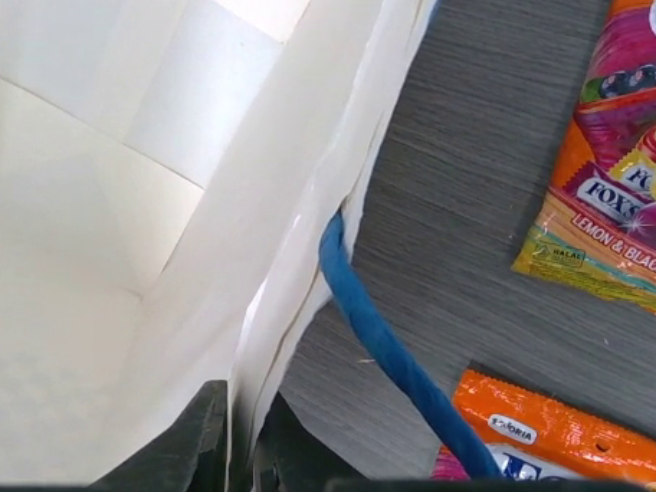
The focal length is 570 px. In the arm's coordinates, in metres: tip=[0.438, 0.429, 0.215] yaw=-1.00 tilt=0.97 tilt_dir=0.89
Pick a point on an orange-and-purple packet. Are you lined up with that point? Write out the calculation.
Orange-and-purple packet: pixel (643, 160)
Going straight down, the gripper lands at: (386, 363)
Gap right in the picture ≈ 0.120 m
Gap up in the picture ≈ 0.091 m
Picture right, in the arm's axes = (cos(yaw), sin(yaw)) = (cos(-1.00), sin(-1.00)) = (0.540, -0.841)
Picture up, in the arm's axes = (-sin(yaw), cos(yaw)) = (0.841, 0.540)
Move = gap right × picture right + gap up × picture up = 0.120 × (0.540, -0.841) + 0.091 × (0.841, 0.540) = (0.141, -0.052) m
Target = tip + move = (0.438, 0.429) + (0.141, -0.052) = (0.579, 0.377) m
Distance to move = √(0.141² + (-0.052)²) = 0.150 m
Lined up (within 0.02 m)? 0.150 ≥ 0.02, so no
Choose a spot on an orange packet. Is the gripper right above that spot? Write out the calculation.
Orange packet: pixel (571, 448)
Going straight down, the gripper lands at: (386, 363)
Gap right in the picture ≈ 0.092 m
Gap up in the picture ≈ -0.040 m
Picture right, in the arm's axes = (cos(yaw), sin(yaw)) = (cos(-1.00), sin(-1.00)) = (0.540, -0.841)
Picture up, in the arm's axes = (-sin(yaw), cos(yaw)) = (0.841, 0.540)
Move = gap right × picture right + gap up × picture up = 0.092 × (0.540, -0.841) + (-0.040) × (0.841, 0.540) = (0.016, -0.099) m
Target = tip + move = (0.438, 0.429) + (0.016, -0.099) = (0.454, 0.330) m
Distance to move = √(0.016² + (-0.099)²) = 0.100 m
Lined up (within 0.02 m)? 0.100 ≥ 0.02, so no
